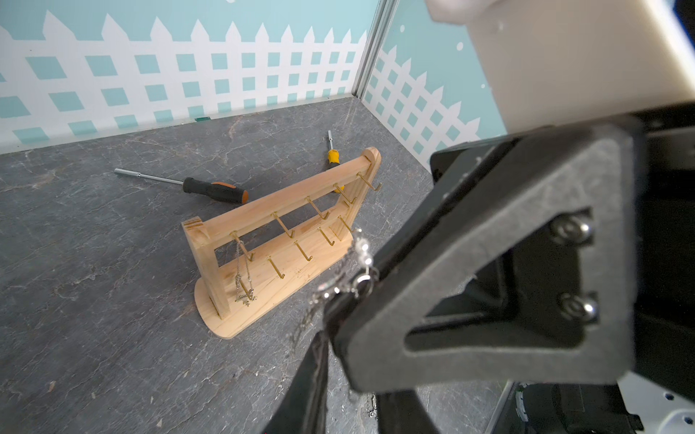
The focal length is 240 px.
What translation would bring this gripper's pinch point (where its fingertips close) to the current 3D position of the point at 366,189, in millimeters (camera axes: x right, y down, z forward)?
(23, -78, 255)

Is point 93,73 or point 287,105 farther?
point 287,105

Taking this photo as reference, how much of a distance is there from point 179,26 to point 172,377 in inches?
19.83

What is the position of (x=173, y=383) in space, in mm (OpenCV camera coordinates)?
(-200, 184, 274)

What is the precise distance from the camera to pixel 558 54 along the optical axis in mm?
73

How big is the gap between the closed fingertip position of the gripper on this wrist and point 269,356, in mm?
277

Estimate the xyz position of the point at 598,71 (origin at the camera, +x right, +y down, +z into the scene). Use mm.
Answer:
(70, -37, 68)

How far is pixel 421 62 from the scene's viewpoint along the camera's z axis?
646mm

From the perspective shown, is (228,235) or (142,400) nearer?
(228,235)

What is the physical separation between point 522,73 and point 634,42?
0.027m

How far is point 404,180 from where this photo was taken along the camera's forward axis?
61.2 centimetres

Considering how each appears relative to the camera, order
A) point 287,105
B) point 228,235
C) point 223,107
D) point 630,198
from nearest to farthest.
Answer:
1. point 630,198
2. point 228,235
3. point 223,107
4. point 287,105

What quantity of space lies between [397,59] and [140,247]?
71.6cm

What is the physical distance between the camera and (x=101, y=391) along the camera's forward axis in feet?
0.833

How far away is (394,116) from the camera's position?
76.4cm

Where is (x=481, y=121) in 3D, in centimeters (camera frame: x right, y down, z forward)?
(31.3, -19.9, 58.2)

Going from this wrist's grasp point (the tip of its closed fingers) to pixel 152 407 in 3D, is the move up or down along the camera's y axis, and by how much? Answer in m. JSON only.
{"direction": "down", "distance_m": 0.147}

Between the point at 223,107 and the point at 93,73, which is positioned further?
the point at 223,107

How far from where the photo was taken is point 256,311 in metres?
0.333

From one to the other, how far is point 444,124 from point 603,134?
0.662 m

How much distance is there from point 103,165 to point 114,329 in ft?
0.830

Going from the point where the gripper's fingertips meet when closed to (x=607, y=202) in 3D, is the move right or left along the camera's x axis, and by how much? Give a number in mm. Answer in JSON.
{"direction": "right", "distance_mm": 59}

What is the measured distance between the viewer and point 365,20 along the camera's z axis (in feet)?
2.176

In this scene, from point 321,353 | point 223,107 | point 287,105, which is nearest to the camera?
point 321,353

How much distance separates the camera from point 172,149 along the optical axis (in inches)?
17.54

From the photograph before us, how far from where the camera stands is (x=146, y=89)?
1.464 ft

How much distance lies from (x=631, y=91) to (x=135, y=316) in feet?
1.434
